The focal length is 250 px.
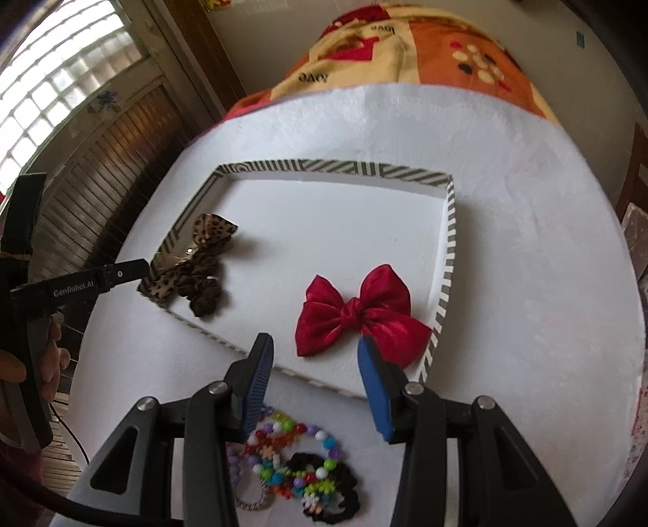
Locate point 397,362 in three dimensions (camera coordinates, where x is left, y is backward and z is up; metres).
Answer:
(-0.062, -0.169, -0.063)

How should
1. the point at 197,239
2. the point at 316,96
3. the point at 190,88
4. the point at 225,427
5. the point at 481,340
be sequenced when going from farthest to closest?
the point at 190,88, the point at 316,96, the point at 197,239, the point at 481,340, the point at 225,427

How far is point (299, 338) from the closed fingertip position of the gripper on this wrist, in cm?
7.7

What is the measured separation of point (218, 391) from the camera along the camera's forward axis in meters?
0.072

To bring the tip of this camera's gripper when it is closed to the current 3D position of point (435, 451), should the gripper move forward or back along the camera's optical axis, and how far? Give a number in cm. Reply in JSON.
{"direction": "back", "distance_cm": 8.2}

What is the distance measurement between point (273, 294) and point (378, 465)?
0.184 metres

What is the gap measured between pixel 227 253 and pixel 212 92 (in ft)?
2.060

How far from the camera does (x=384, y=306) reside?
0.596 ft

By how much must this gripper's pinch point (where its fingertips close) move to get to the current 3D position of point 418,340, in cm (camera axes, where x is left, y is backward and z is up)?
(-7.6, -3.5, -1.0)

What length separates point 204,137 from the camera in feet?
1.382

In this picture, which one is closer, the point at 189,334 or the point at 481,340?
the point at 481,340

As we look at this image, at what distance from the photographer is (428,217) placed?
0.237m

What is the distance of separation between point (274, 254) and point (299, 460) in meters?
0.203

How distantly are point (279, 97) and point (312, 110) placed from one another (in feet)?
0.293

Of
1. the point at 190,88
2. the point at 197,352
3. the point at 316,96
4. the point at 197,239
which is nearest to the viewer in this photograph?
the point at 197,352

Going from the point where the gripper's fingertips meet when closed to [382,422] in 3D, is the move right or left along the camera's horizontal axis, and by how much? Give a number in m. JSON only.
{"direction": "right", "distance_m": 0.022}

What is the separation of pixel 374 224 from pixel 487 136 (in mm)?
212

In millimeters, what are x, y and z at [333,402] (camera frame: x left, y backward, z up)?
(-17, -181, -101)

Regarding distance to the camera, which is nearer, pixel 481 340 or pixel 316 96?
pixel 481 340

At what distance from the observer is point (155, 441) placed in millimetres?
50

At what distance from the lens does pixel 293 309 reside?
0.230 m

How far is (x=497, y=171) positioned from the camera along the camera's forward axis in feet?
0.742

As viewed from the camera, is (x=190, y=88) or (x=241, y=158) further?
(x=190, y=88)

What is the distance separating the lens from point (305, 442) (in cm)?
17.0

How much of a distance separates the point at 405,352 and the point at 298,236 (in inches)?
6.50

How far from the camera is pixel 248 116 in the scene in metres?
0.368

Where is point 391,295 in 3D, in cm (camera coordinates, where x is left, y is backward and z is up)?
(-5.8, -17.7, -1.4)
